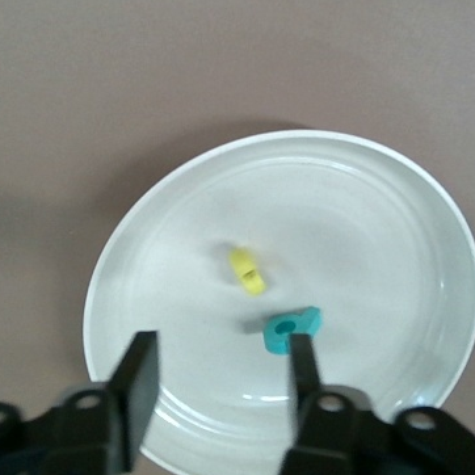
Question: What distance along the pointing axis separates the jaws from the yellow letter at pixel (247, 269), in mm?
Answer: 94 millimeters

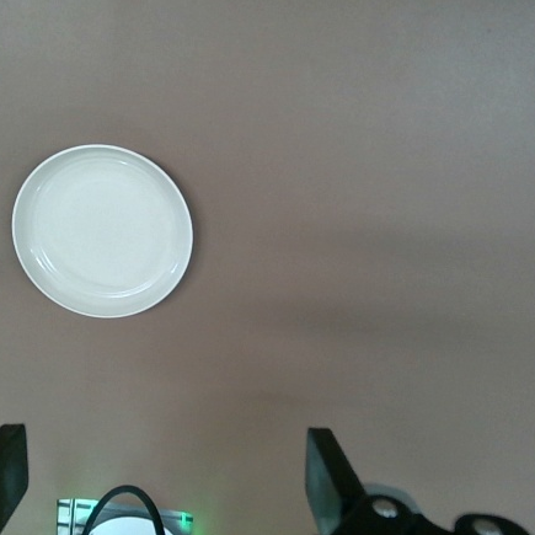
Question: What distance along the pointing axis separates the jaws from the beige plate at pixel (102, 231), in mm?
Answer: 393 millimeters

